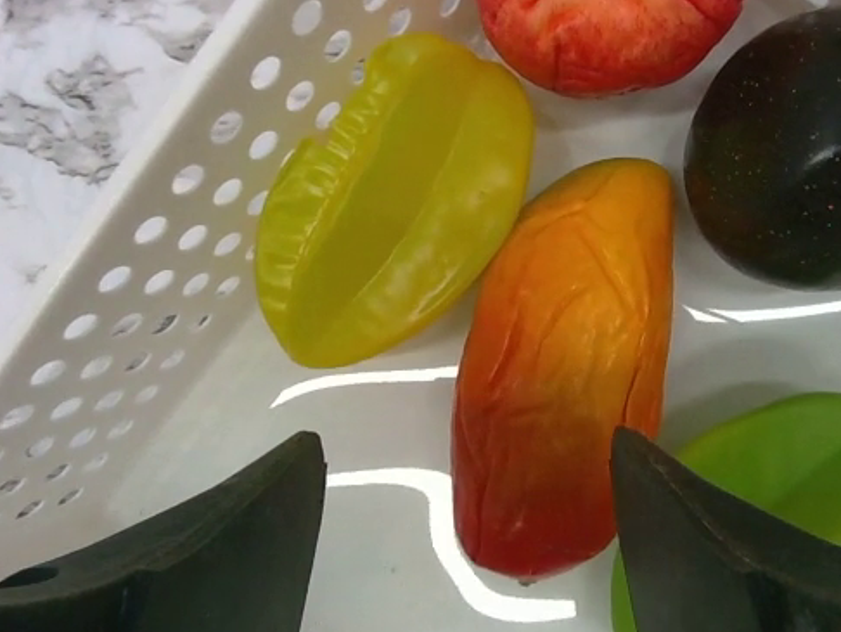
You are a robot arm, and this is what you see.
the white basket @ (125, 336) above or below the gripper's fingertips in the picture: above
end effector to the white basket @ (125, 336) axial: 4.1 centimeters
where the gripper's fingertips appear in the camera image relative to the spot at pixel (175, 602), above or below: above
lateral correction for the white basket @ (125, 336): left by 9.2 centimeters
